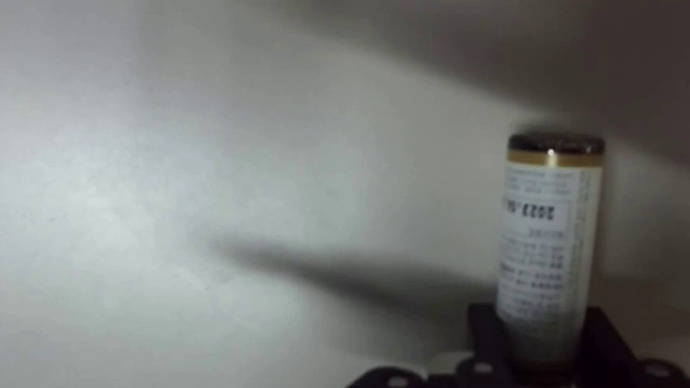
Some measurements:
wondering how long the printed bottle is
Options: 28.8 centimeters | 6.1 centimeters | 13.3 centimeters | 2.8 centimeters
6.1 centimeters
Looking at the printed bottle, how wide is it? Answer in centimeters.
2.3 centimeters
